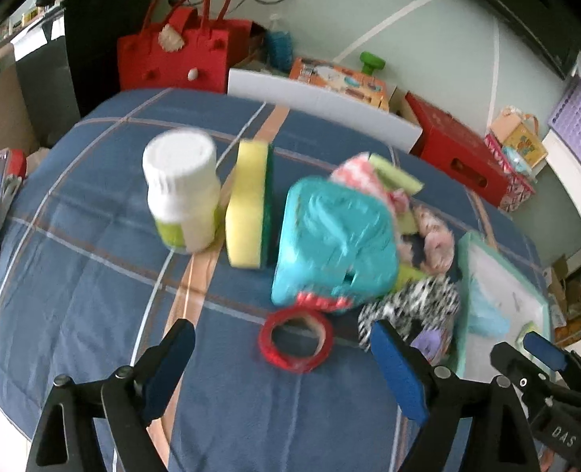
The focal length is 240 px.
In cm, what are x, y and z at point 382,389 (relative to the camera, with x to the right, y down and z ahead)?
(8.4, 13.4, 17.4)

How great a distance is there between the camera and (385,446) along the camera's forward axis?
0.465 feet

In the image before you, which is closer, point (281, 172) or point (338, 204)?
point (338, 204)

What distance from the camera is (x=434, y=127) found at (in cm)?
45.2

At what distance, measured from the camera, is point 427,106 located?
0.547m

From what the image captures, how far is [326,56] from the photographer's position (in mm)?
578

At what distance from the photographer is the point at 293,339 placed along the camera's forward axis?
0.186 m

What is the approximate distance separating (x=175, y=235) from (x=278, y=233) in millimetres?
100

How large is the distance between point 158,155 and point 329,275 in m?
0.132

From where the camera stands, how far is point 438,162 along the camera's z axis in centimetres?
49.4

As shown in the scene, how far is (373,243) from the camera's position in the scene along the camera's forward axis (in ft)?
0.496

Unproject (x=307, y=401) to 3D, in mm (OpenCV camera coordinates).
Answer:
(14, 129, 159)

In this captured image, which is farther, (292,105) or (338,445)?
(292,105)

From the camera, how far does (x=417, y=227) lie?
0.279 m

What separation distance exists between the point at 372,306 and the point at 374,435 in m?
0.119

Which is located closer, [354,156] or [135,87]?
[354,156]

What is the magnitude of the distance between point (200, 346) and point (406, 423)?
0.658 feet
